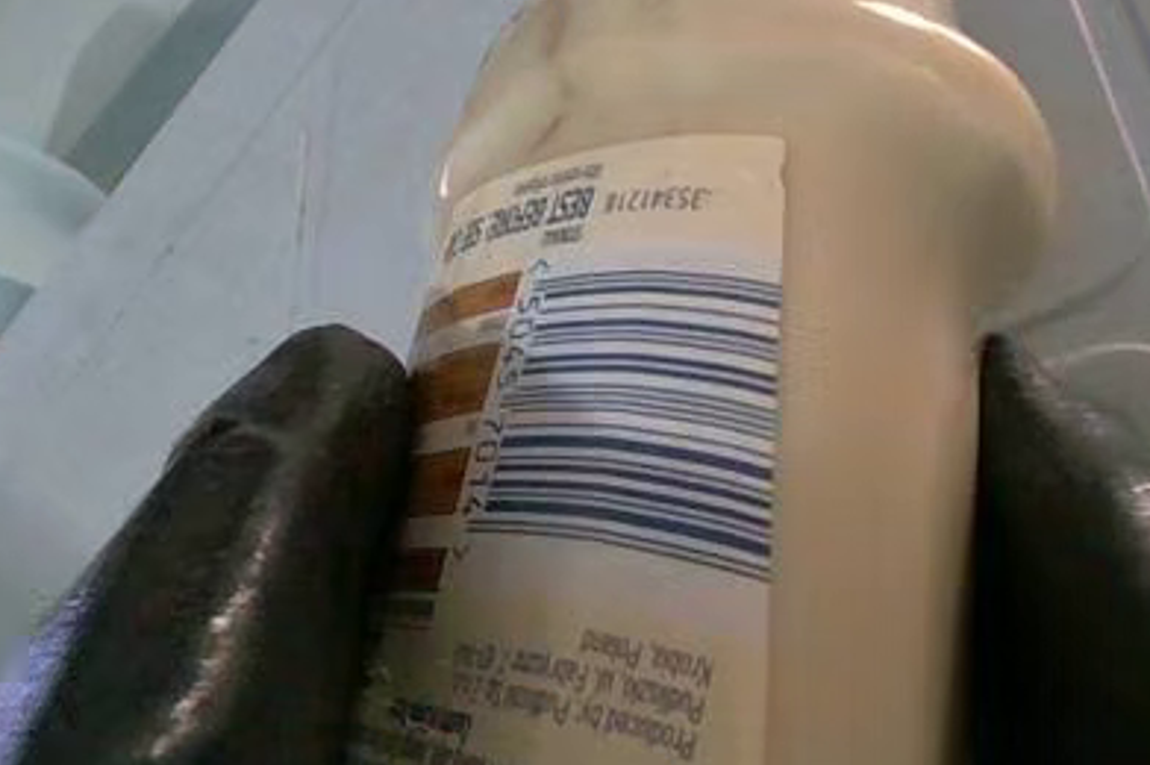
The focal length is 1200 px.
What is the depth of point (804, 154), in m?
0.079
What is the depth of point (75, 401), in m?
0.184
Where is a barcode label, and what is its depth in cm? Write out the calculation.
Location: (642, 395)
Endpoints: (618, 545), (662, 269)
Span in pixels = sqrt((662 - 618)**2 + (545 - 269)**2) = 279 px
Actual span ~ 1.8 cm
Distance from the camera = focal length * actual span / span in pixels = 1200 * 1.8 / 279 = 7.7 cm
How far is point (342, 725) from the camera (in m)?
0.078
